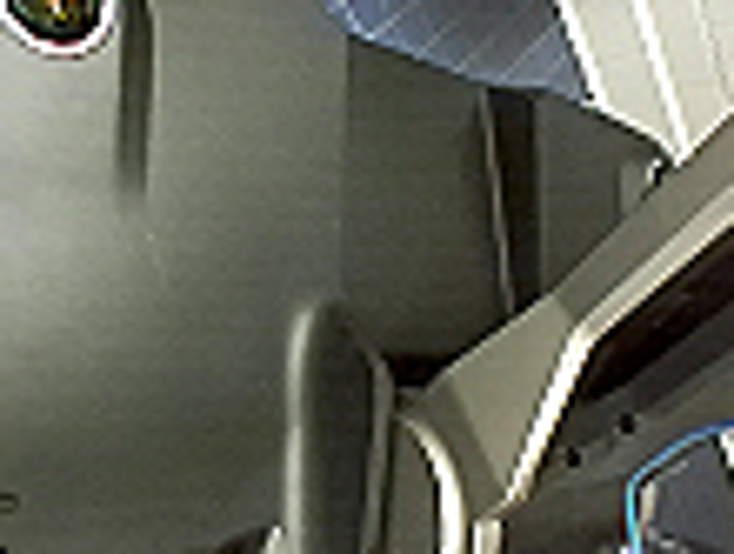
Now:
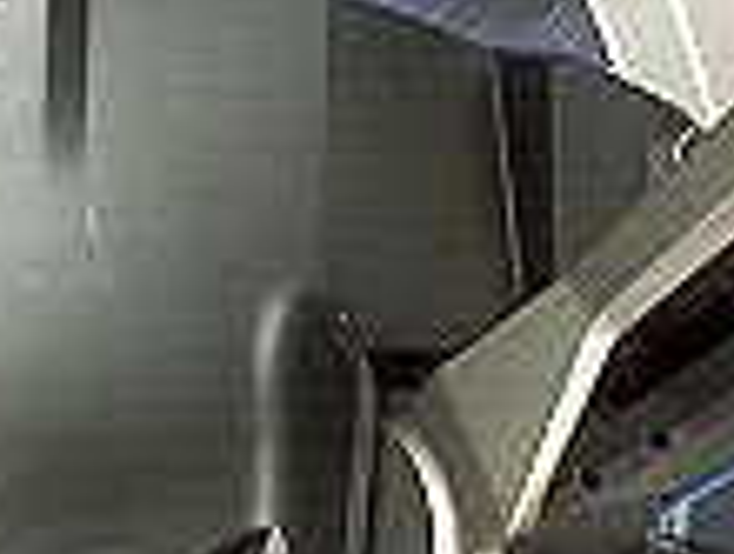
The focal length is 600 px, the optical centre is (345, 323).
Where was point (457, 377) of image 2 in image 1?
[459, 377]
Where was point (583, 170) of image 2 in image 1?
[566, 195]
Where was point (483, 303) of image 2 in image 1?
[481, 311]
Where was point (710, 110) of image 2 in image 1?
[683, 141]
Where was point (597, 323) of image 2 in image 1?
[578, 330]
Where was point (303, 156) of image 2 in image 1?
[326, 185]
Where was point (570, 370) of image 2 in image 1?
[557, 366]
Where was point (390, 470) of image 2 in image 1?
[403, 456]
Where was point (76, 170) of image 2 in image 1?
[140, 198]
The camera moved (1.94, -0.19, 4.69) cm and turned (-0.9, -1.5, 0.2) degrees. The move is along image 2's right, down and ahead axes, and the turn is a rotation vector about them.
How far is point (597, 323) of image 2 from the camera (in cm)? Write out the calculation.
Match in image 1: (578, 330)
Lens distortion: small
Without the rotation = (578, 330) rotated by (0.9, 1.5, -0.2) degrees = (596, 320)
Shift in y = 320 - 323 = -3 px, too small to triangulate
Depth ~ 22.4 cm
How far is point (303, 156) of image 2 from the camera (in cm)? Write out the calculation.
Match in image 1: (326, 185)
Lens distortion: small
Without the rotation = (326, 185) rotated by (0.9, 1.5, -0.2) degrees = (341, 175)
Shift in x = 341 - 303 = 38 px
Pixels from centre = 341 - 345 = -4 px
Depth = (focal length * move right - pixels from centre * move ahead) / shift = (600 * 1.94 - (-4) * 4.69) / 38 = (1164 - (-18.76)) / 38 = 1182.76 / 38 = 31.1 cm
